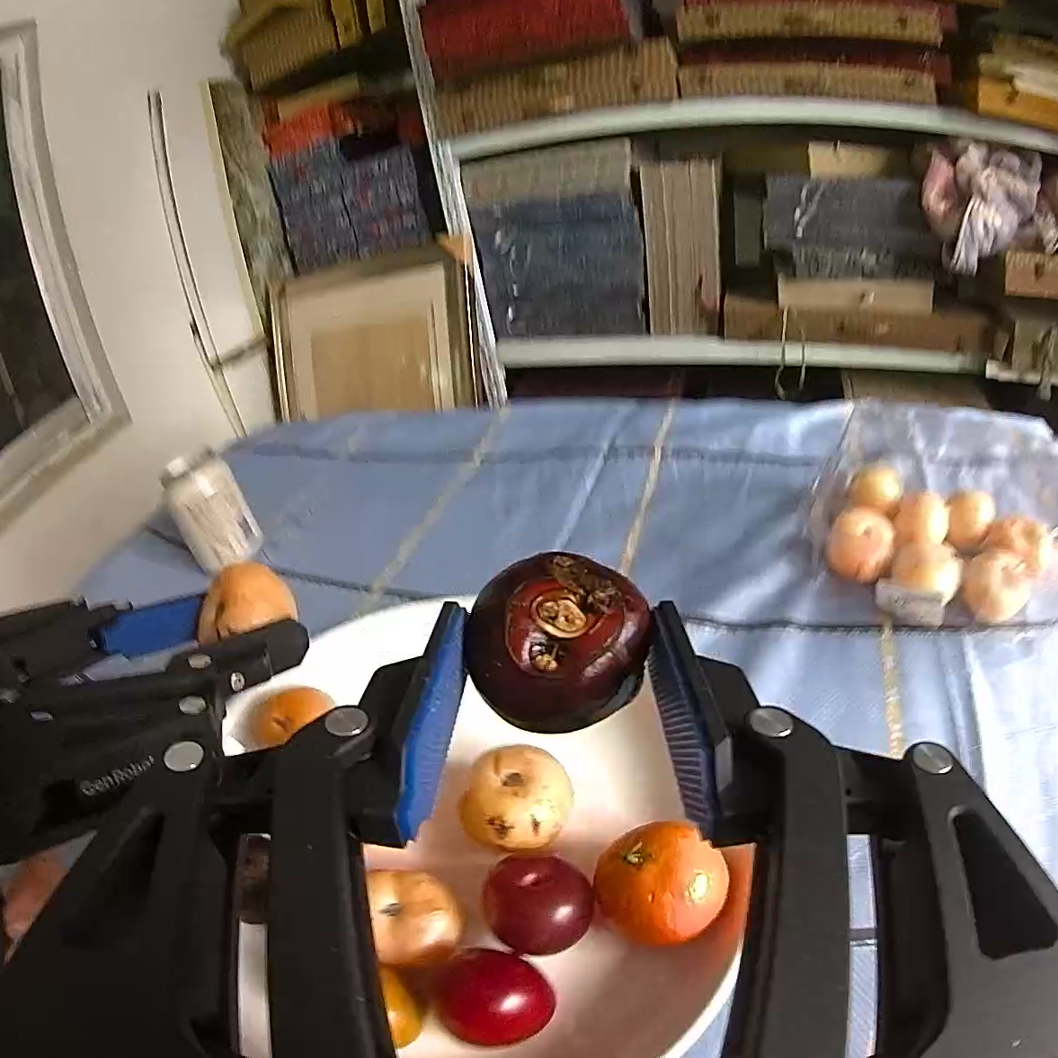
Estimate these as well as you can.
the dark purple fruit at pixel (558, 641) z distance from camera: 108 millimeters
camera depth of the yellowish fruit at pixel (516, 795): 177 millimeters
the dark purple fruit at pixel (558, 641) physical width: 37 millimeters
